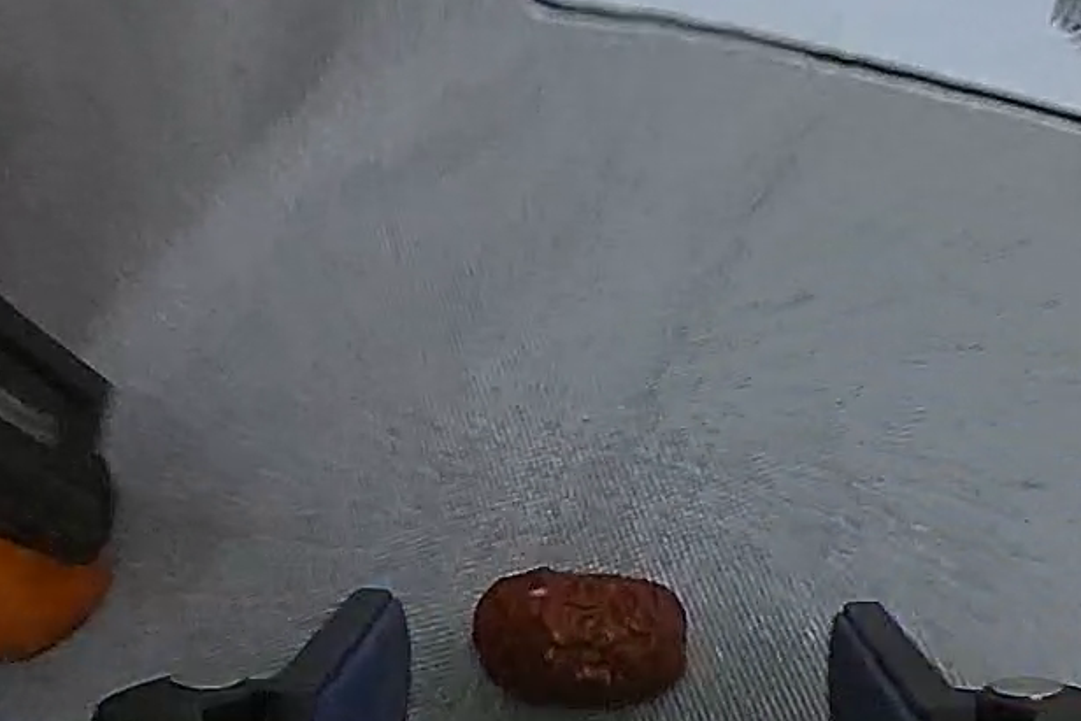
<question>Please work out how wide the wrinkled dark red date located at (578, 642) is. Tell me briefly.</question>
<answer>The wrinkled dark red date located at (578, 642) measures 21 millimetres across.</answer>
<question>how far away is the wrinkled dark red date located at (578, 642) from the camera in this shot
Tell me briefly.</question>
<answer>The wrinkled dark red date located at (578, 642) is at a depth of 199 millimetres.</answer>
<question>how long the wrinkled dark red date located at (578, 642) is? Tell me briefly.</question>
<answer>The length of the wrinkled dark red date located at (578, 642) is about 34 millimetres.</answer>
